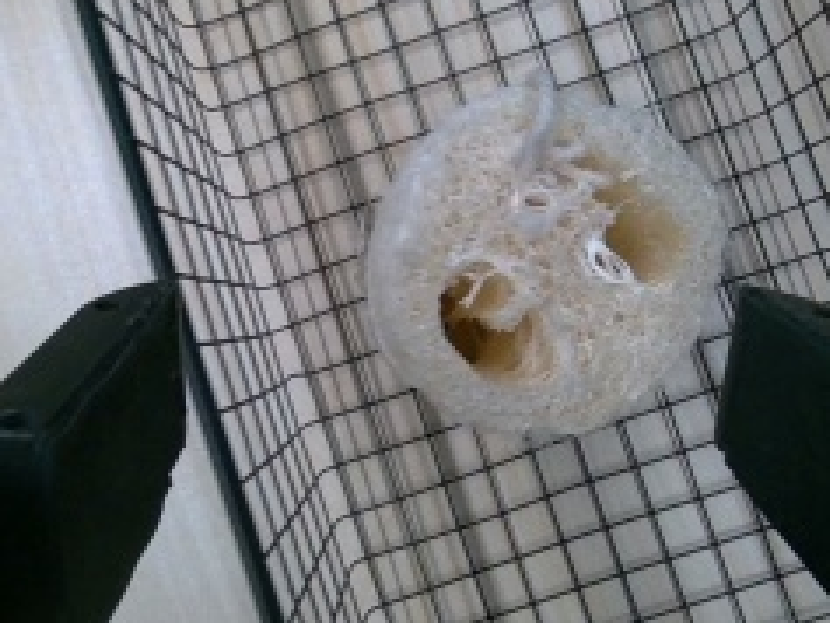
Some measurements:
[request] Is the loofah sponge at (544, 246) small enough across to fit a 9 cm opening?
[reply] Yes
